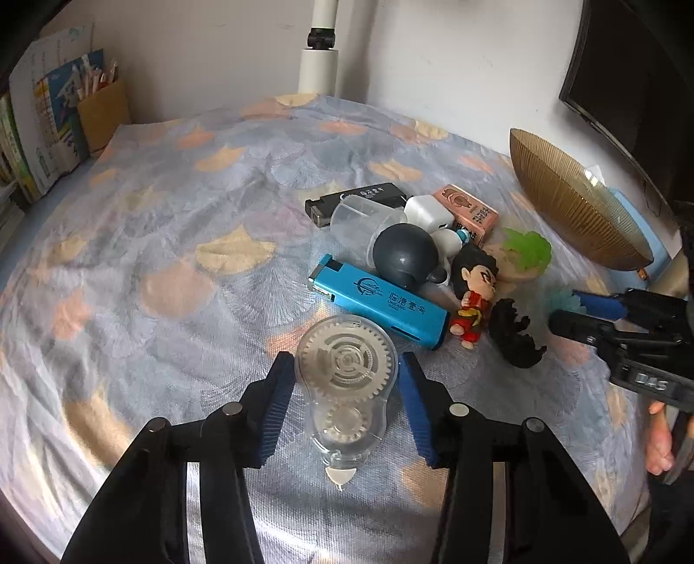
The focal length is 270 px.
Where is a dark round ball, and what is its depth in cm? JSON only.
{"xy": [406, 256], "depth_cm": 14.0}
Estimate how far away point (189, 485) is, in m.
0.080
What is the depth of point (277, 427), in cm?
8.5
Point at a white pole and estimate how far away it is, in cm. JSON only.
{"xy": [320, 65], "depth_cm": 23.1}
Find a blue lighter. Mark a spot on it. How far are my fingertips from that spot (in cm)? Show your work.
Where the fingertips would meet: pixel (342, 359), depth ~ 13.1 cm
Blue lighter: pixel (382, 304), depth ~ 13.9 cm
Ahead = object depth - fingertip depth = 13.9 - 13.1 = 0.8 cm
Right of the fingertips ~ 2.1 cm
Down from the fingertips ~ -2.7 cm
Straight-line distance = sqrt(ahead**2 + right**2 + down**2) = sqrt(0.8**2 + 2.1**2 + (-2.7)**2) = 3.5 cm
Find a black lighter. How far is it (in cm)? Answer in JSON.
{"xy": [360, 198], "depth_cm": 16.8}
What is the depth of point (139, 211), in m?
0.178
